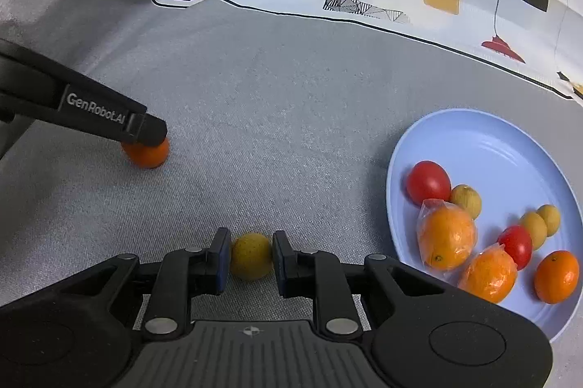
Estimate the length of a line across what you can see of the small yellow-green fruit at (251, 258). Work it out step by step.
True span ≈ 2.4 cm
Endpoints: (251, 232), (251, 282)
Span in the image = 282 − 232 = 50 px
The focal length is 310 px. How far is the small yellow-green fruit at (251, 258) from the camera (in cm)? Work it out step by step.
Distance from the camera = focal length × true span ÷ span in the image = 310 × 2.4 ÷ 50 = 14.9 cm
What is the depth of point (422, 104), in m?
0.257
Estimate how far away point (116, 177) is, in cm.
22.6
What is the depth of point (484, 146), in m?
0.212
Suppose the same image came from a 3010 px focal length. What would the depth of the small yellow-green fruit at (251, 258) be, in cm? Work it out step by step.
Distance from the camera = focal length × true span ÷ span in the image = 3010 × 2.4 ÷ 50 = 144.5 cm
